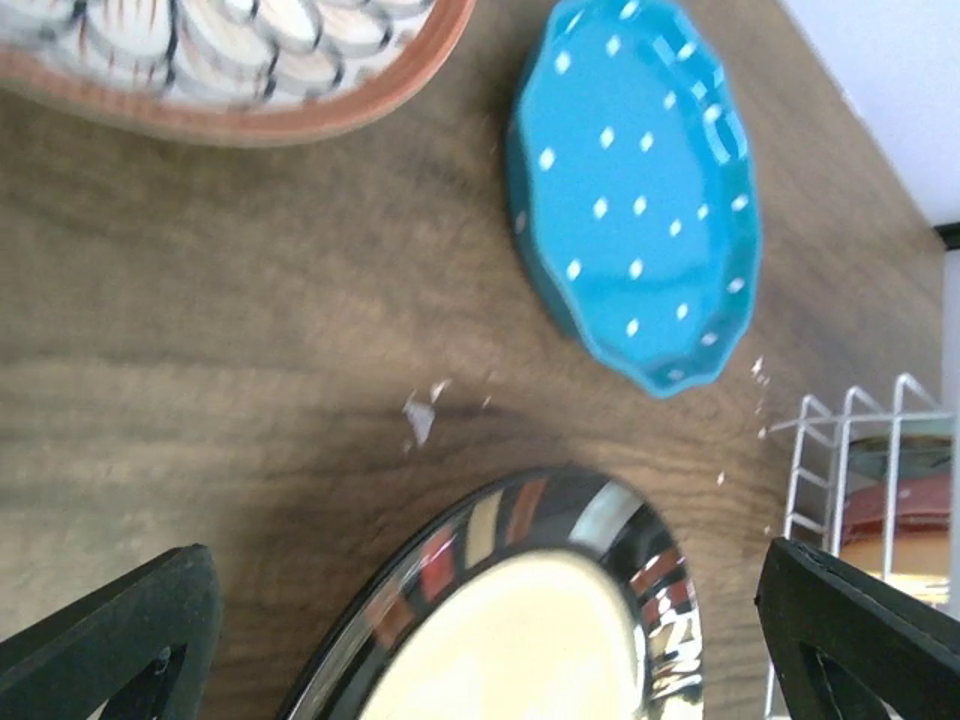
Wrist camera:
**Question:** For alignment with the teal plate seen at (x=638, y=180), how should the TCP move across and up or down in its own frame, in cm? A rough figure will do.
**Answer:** right by 8 cm, up by 3 cm

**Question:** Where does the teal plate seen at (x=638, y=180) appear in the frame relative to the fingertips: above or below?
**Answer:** above

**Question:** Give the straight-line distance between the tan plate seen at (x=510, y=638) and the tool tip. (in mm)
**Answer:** 136 mm

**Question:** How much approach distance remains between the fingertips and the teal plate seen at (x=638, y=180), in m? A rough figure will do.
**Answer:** 0.24 m

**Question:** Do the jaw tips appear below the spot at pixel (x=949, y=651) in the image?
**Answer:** no

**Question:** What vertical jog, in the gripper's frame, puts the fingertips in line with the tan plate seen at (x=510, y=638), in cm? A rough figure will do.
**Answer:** down by 11 cm

